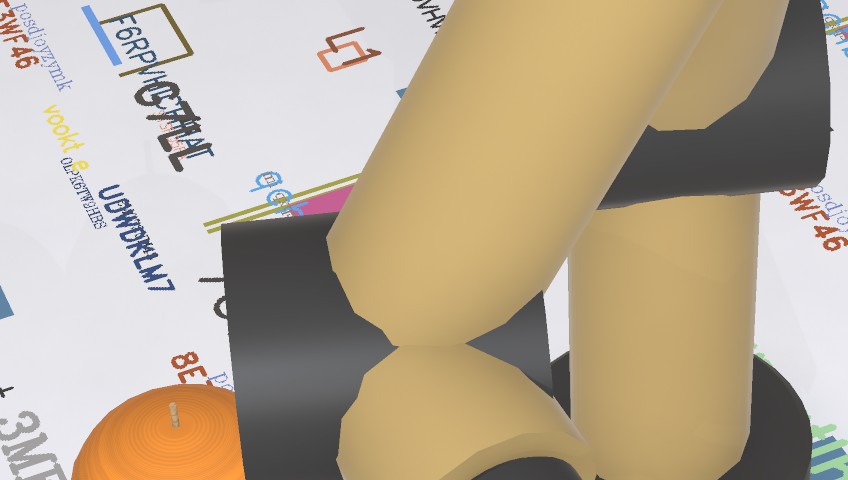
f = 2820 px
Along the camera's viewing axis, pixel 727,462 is 989 millimetres out.
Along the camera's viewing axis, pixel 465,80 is 754 millimetres out.
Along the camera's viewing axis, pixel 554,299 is 1111 millimetres out.
